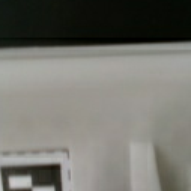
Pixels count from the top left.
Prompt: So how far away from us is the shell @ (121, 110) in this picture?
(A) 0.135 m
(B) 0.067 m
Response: B

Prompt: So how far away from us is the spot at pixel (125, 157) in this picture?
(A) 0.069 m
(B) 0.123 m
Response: A

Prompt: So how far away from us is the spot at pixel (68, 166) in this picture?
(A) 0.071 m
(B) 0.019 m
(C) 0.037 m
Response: A

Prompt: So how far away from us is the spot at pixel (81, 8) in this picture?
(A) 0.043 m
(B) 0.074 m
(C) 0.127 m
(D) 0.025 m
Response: C

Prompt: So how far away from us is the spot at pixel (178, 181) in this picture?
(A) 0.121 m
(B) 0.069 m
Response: B

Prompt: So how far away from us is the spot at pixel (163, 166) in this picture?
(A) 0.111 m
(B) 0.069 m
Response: B

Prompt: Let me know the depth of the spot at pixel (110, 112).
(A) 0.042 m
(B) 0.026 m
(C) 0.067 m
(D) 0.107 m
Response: C

